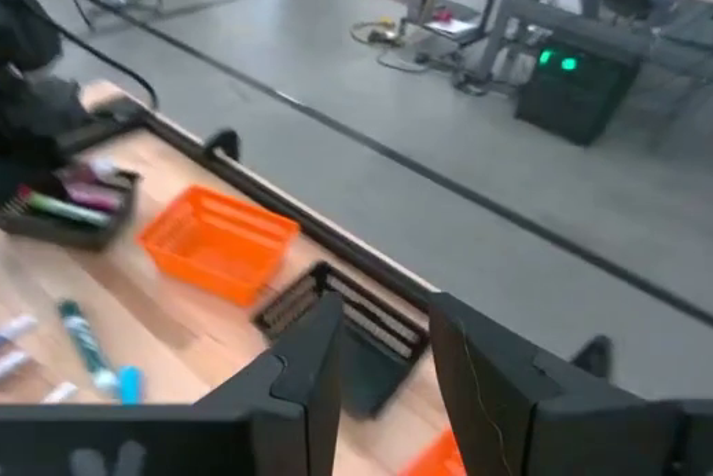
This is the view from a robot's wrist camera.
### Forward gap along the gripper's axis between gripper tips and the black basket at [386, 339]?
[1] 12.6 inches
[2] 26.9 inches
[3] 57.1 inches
1

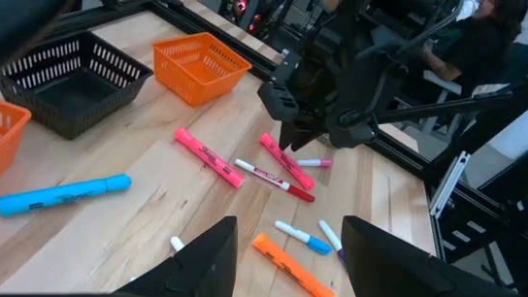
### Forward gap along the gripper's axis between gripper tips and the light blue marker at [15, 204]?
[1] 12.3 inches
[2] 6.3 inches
2

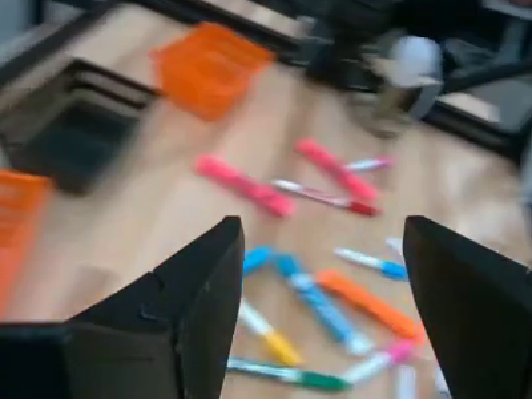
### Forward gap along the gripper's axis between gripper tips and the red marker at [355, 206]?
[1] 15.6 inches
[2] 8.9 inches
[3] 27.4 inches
1

